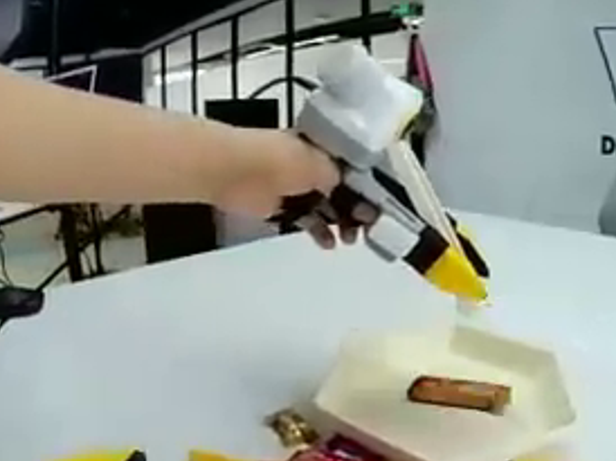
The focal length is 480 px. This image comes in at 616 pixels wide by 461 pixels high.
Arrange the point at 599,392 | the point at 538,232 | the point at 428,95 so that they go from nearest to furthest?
1. the point at 599,392
2. the point at 538,232
3. the point at 428,95

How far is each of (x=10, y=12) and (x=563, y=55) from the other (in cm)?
259.5

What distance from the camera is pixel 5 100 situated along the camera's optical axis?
0.233m

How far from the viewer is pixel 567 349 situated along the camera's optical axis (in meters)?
0.446

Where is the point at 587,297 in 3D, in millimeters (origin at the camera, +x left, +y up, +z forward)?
(-393, -92, 581)

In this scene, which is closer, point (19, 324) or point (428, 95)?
point (19, 324)

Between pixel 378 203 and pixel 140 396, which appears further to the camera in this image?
pixel 140 396

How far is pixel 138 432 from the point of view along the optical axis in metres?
0.339

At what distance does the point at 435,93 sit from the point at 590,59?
97.5 cm

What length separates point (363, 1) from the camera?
3.613 m

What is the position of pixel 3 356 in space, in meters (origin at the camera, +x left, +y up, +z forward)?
(0.351, -0.141, 0.451)

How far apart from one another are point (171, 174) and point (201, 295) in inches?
14.76

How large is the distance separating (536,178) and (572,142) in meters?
0.303

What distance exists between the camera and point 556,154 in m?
2.403

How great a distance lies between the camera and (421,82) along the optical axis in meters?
2.674

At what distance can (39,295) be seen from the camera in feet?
1.961

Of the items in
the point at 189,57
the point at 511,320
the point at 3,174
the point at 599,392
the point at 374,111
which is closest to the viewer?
the point at 3,174

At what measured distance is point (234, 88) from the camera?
4.499 metres

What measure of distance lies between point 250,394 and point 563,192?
2533 mm

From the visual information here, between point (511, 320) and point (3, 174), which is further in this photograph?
point (511, 320)

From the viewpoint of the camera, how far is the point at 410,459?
0.885 feet

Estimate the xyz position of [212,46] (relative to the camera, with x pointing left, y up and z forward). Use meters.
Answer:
(1.030, 1.995, 4.791)

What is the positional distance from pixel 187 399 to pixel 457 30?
108.43 inches
